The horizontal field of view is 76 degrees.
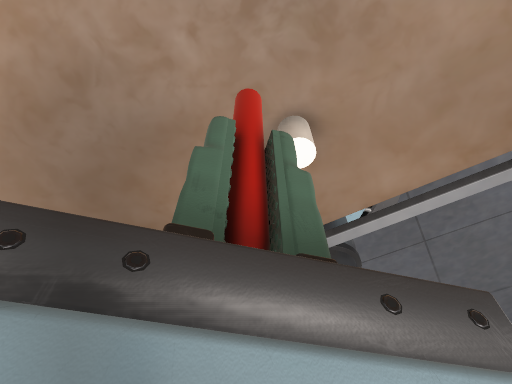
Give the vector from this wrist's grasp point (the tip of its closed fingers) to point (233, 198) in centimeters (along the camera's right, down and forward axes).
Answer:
(-0.4, 2.5, -4.1)

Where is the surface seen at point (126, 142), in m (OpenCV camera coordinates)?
(-0.147, -0.056, 0.375)

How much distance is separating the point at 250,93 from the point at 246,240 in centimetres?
11.6

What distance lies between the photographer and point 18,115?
35.5 cm

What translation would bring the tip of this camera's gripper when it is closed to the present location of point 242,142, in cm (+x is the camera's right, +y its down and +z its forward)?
(-0.2, 0.1, -1.1)

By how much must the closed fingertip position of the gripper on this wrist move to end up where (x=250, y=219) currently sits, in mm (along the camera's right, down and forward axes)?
(2, 31, -50)

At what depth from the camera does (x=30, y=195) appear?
0.42 metres

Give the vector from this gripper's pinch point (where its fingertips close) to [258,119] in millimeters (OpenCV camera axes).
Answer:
(5, -14, 13)

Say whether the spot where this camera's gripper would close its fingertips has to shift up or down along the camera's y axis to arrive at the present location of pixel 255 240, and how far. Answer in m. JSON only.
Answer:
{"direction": "down", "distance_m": 0.036}

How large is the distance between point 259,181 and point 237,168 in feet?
0.04

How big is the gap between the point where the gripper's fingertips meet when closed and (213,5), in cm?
20.4

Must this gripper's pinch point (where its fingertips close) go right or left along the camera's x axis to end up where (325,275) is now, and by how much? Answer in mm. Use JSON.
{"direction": "right", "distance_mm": 18}

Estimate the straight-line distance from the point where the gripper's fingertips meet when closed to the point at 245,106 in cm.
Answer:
3.0

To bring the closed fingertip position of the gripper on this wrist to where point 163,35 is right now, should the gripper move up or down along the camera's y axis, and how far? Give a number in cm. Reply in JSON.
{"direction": "up", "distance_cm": 12.4}

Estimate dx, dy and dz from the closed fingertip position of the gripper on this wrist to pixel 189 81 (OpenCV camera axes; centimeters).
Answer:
(-6.4, -8.9, 18.2)

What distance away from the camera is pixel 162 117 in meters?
0.36

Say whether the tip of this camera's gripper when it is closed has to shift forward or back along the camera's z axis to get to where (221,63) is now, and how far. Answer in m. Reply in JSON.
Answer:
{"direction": "forward", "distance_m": 0.171}

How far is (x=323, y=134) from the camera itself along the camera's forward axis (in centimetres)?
36.9

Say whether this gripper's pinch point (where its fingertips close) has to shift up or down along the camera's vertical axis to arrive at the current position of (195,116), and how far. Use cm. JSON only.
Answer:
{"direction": "up", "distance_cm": 5.9}
